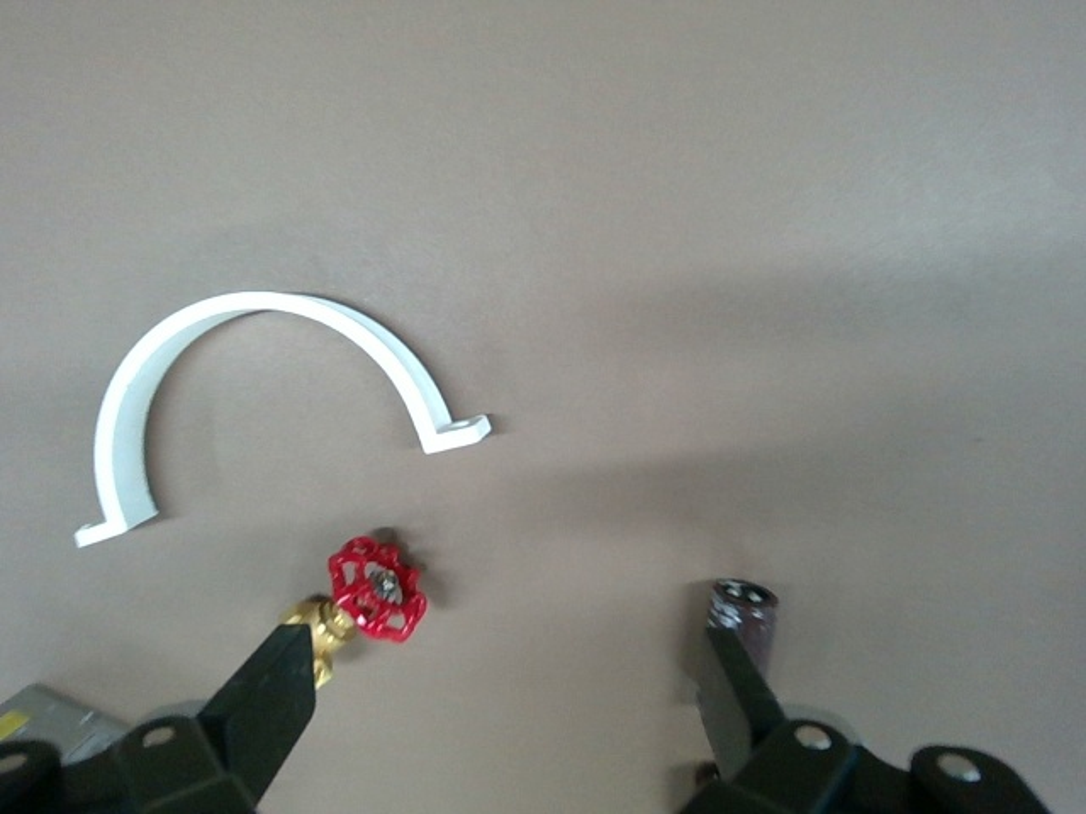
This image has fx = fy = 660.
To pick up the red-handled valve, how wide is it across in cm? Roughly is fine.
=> 5 cm.
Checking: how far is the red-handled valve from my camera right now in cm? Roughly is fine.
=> 29 cm.
